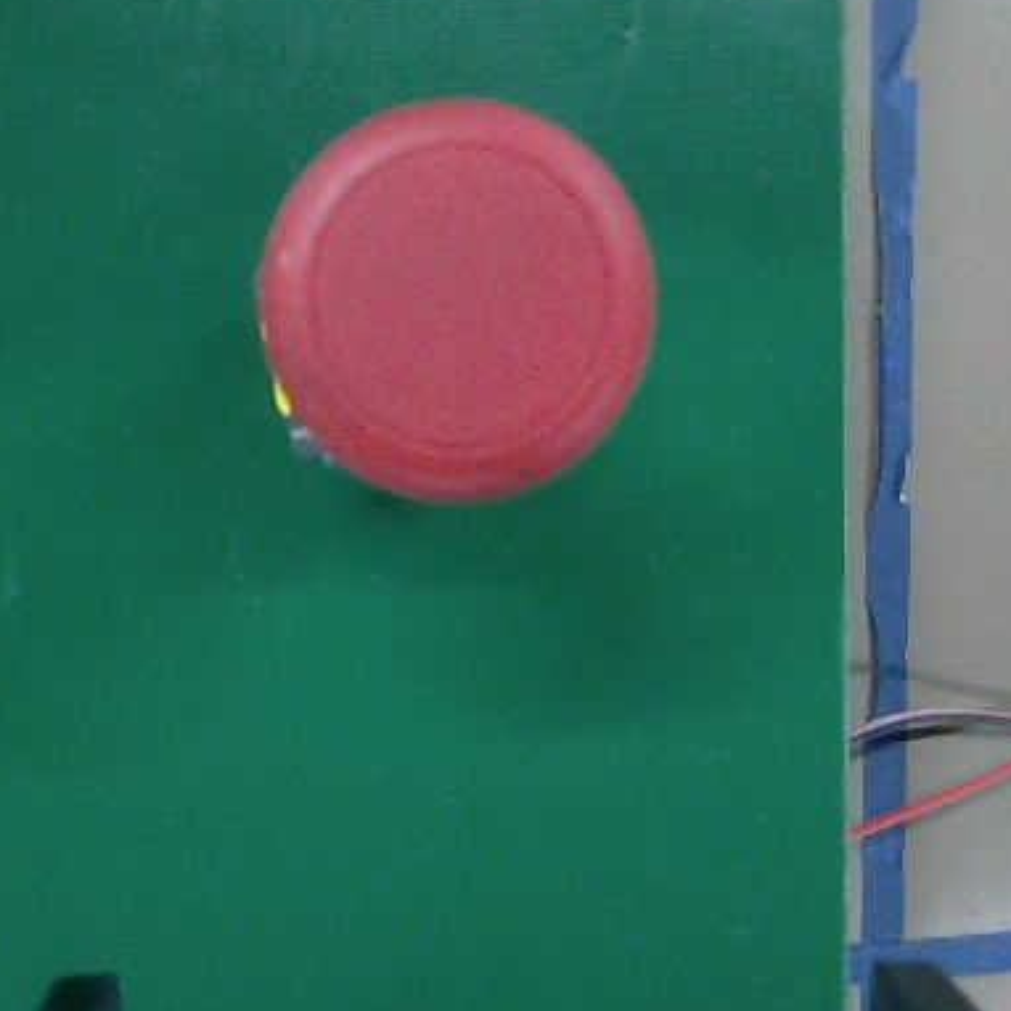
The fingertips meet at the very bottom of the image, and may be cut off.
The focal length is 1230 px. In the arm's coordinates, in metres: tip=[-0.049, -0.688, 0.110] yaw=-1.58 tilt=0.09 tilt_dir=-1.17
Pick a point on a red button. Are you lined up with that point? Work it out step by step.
Red button: pixel (459, 276)
Going straight down, the gripper lands at: (449, 891)
Offset right in the picture ≈ -0.003 m
Offset up in the picture ≈ 0.091 m
Picture right, in the arm's axes = (cos(yaw), sin(yaw)) = (cos(-1.58), sin(-1.58)) = (-0.009, -1.000)
Picture up, in the arm's axes = (-sin(yaw), cos(yaw)) = (1.000, -0.009)
Move = offset right · picture right + offset up · picture up = -0.003 · (-0.009, -1.000) + 0.091 · (1.000, -0.009) = (0.091, 0.002) m
Target = tip + move = (-0.049, -0.688) + (0.091, 0.002) = (0.042, -0.686) m
Distance to move = √(0.091² + 0.002²) = 0.091 m
Lined up (within 0.02 m)? 0.091 ≥ 0.02, so no
